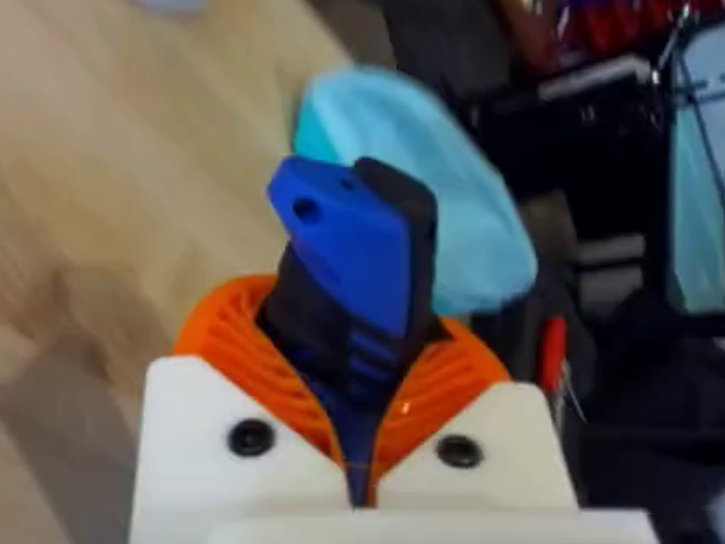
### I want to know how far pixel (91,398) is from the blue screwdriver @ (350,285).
The distance is about 0.156 m.

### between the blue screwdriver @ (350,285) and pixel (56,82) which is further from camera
Looks like pixel (56,82).

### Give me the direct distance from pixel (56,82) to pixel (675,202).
Just about 1.656 m.

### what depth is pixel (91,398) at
Approximately 0.272 m.

